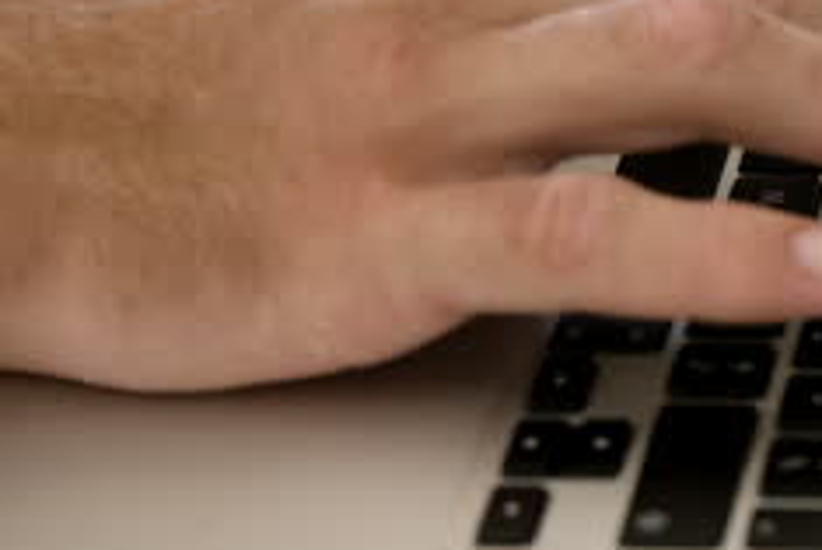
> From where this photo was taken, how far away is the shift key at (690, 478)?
25in.
